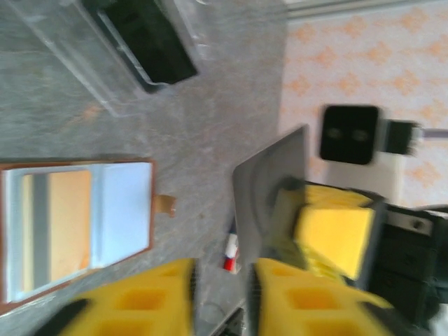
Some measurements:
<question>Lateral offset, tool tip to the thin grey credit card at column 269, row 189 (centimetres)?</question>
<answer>right: 1.8</answer>
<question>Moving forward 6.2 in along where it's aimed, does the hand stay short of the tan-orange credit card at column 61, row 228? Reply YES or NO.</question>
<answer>NO</answer>
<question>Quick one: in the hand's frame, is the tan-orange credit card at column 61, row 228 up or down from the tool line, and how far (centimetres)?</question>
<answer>down: 6.4</answer>
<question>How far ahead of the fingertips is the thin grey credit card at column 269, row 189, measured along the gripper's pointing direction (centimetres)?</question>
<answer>2.6</answer>
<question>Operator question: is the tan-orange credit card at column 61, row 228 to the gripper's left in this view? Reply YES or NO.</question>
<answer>YES</answer>
